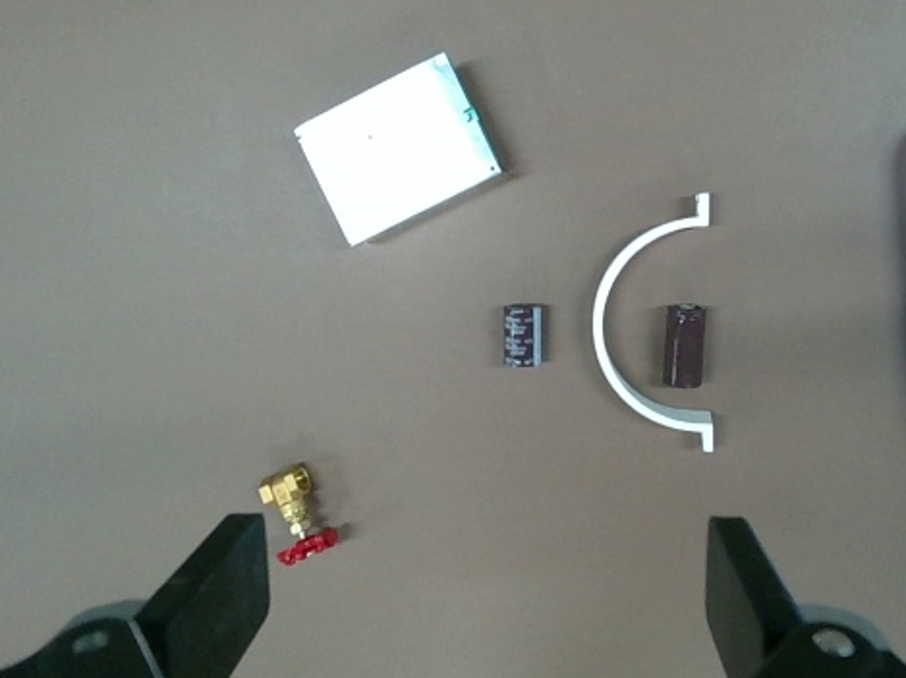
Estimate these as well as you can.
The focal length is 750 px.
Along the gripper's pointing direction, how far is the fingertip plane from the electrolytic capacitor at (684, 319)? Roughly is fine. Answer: About 41 centimetres
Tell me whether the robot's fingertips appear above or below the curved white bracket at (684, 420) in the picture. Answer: Below
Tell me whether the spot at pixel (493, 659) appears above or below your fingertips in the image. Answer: Below
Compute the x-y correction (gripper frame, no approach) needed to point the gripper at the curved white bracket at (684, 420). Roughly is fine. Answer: Right by 13 centimetres, down by 9 centimetres
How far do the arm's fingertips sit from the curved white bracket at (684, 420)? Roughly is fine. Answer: About 44 centimetres
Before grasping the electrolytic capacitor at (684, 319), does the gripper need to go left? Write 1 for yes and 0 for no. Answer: 0
